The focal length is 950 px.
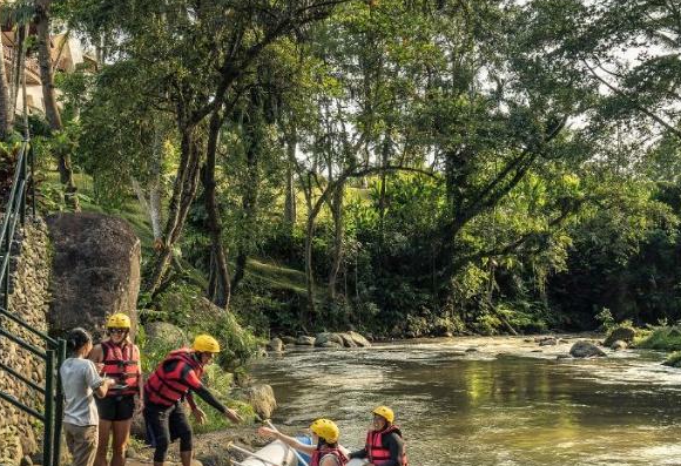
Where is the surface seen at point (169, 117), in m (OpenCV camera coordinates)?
(-3.04, -2.07, 16.86)

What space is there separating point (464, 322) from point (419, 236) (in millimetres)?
3992

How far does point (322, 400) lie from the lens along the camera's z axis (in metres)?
17.7

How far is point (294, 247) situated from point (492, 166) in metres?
8.17

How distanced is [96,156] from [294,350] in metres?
13.8

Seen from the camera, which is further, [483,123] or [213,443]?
[483,123]

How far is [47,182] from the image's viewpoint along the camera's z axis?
14098 mm

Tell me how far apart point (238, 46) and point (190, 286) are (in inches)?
276

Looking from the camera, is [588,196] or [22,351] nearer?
[22,351]

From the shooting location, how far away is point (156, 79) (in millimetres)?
15710

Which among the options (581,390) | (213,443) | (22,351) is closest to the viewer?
(22,351)

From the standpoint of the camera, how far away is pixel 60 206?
14.4 m

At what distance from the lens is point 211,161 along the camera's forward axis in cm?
1869

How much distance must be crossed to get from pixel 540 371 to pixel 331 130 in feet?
42.3

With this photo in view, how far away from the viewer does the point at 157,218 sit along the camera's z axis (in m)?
23.4

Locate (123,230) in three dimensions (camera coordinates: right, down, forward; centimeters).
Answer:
(-281, -5, 1245)

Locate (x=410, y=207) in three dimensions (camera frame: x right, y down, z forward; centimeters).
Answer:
(284, -108, 3837)

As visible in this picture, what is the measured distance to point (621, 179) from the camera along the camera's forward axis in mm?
33612

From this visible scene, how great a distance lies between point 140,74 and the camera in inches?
626

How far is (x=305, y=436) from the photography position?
11318 millimetres

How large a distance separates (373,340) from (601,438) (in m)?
20.2

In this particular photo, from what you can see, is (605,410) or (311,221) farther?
(311,221)

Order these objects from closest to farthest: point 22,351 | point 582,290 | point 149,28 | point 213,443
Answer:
point 22,351 < point 213,443 < point 149,28 < point 582,290
